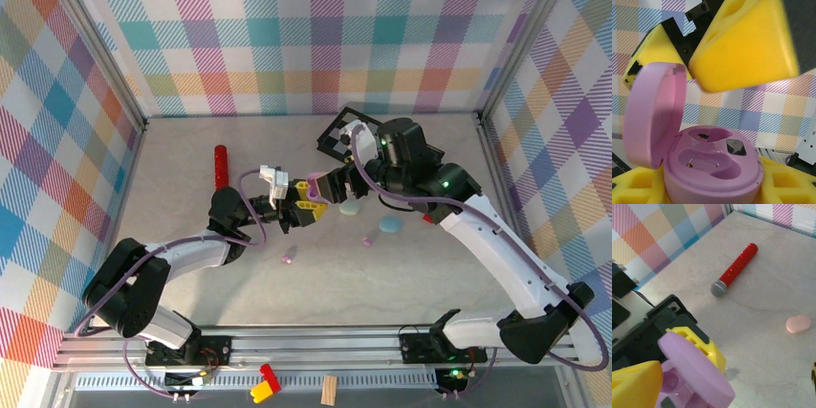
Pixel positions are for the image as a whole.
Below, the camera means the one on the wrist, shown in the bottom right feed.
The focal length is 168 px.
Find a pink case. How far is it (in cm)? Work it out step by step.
Location: (798, 324)
Opposite edges: (786, 327), (811, 320)
Size in pixels = √((811 - 786)² + (327 - 320)²) = 26 px
Physical size ≈ 6.1 cm
Distance = focal length × physical size / size in pixels = 168 × 6.1 / 26 = 39.4 cm
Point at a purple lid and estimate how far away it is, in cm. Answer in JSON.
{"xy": [695, 369], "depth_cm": 9.0}
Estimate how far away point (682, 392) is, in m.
0.11
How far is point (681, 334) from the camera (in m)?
0.14
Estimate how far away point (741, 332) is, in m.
0.46
